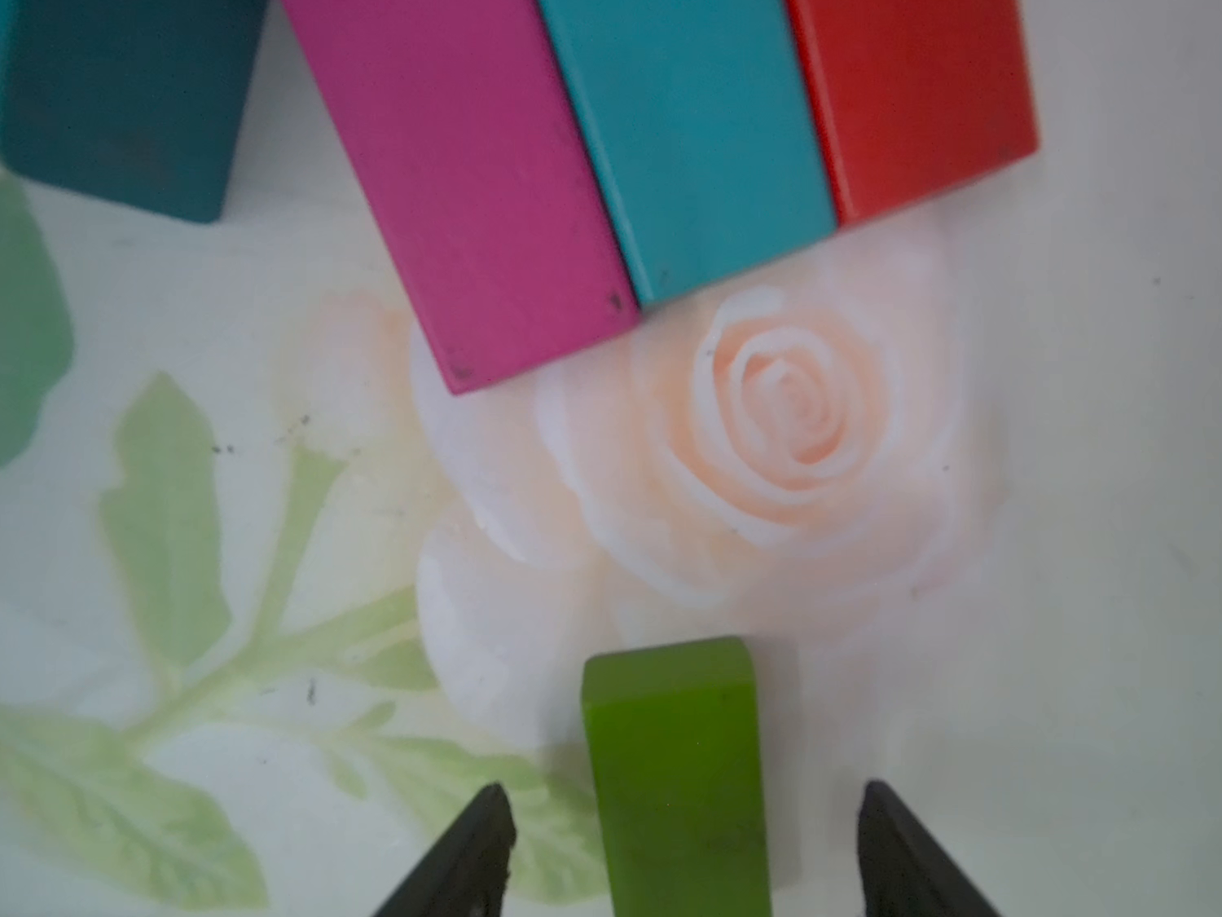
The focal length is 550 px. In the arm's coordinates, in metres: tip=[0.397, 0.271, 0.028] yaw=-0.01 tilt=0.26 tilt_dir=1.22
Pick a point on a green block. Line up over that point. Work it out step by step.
Green block: pixel (674, 747)
Going straight down, the gripper lands at: (684, 791)
Gap right in the picture: about -0.001 m
Gap up in the picture: about 0.009 m
Picture right, in the arm's axes = (cos(yaw), sin(yaw)) = (cos(-0.01), sin(-0.01)) = (1.000, -0.010)
Picture up, in the arm's axes = (-sin(yaw), cos(yaw)) = (0.010, 1.000)
Move = gap right * picture right + gap up * picture up = -0.001 * (1.000, -0.010) + 0.009 * (0.010, 1.000) = (-0.001, 0.009) m
Goal = tip + move = (0.397, 0.271) + (-0.001, 0.009) = (0.396, 0.280) m
Distance to move = sqrt((-0.001)^2 + 0.009^2) = 0.009 m
Lined up already (within 0.02 m)? 0.009 < 0.02, so yes
